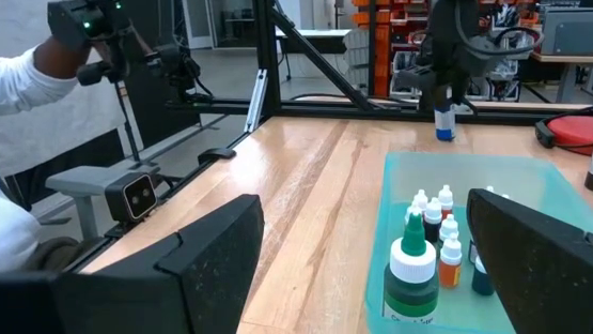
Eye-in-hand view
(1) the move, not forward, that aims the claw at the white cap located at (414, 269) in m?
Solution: right by 0.038m and down by 0.088m
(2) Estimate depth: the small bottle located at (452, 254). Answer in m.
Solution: 0.290m
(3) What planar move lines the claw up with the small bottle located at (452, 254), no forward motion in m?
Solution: right by 0.090m and down by 0.133m
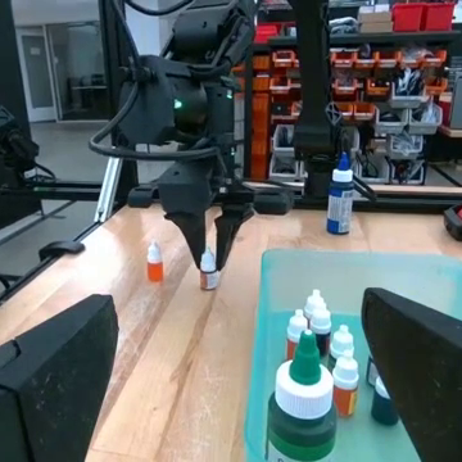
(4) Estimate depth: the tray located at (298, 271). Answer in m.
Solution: 0.413m
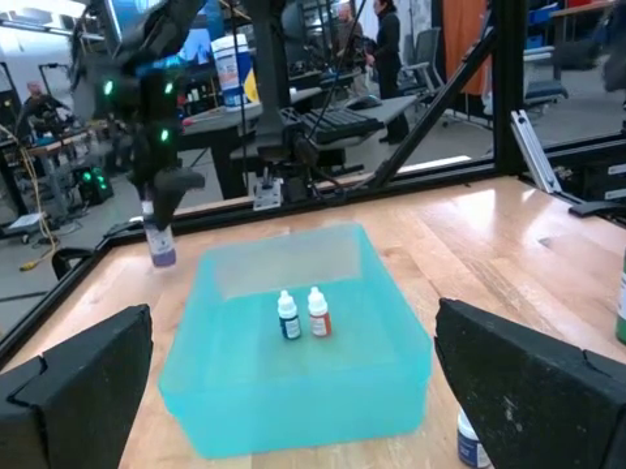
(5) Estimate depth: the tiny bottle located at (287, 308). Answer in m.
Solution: 0.410m
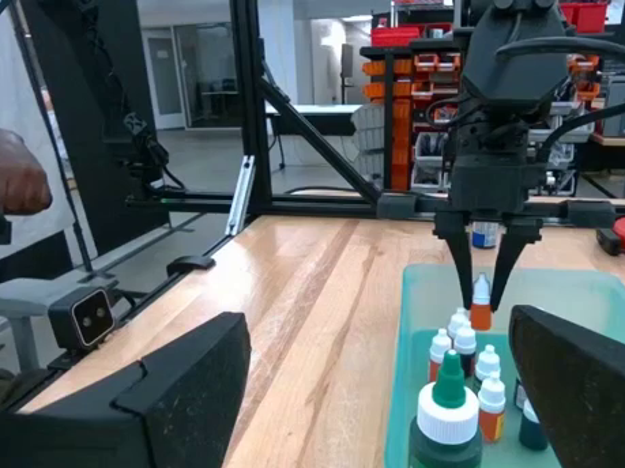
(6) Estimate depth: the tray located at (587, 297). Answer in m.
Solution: 0.388m
